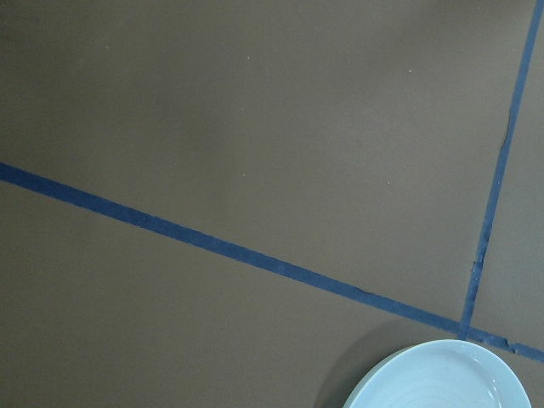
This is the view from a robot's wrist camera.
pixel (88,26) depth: 9.9 inches
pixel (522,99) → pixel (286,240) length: 10.2 inches
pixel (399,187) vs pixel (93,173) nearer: pixel (93,173)
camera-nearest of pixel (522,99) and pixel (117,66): pixel (117,66)
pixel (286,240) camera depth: 11.2 inches
